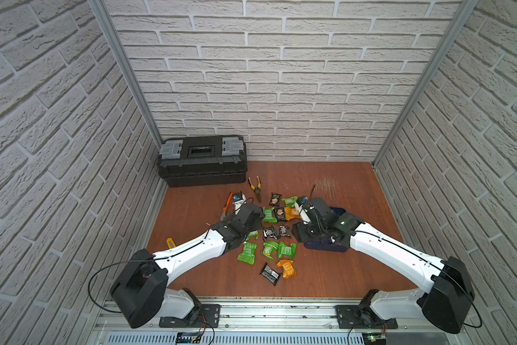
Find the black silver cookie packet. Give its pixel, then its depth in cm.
(267, 233), 93.6 cm
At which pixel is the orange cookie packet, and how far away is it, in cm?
(288, 266), 85.5 cm
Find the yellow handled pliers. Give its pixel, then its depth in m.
(259, 184), 1.116 m
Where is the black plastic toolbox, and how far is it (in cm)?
(196, 160), 99.4 cm
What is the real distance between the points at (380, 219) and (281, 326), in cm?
63.5
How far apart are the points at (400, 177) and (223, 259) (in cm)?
91.2
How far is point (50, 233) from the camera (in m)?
0.567
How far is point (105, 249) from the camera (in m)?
0.776
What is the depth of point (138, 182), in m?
0.974
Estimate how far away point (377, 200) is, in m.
1.076
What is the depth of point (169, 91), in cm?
95.6
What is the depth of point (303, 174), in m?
1.184
